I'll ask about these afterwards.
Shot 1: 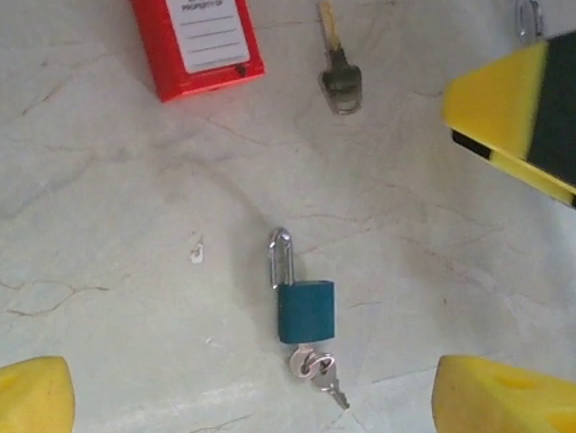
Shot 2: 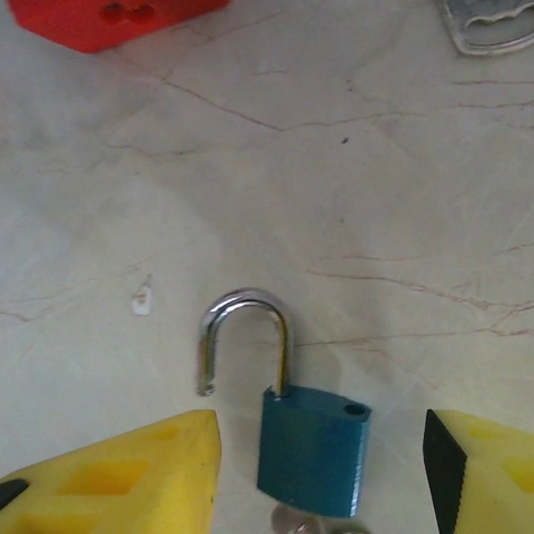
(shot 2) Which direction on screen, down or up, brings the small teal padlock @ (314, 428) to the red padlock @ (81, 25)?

up

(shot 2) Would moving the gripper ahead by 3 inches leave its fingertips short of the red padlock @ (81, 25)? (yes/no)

No.

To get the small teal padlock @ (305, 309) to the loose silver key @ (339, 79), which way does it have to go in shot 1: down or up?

up

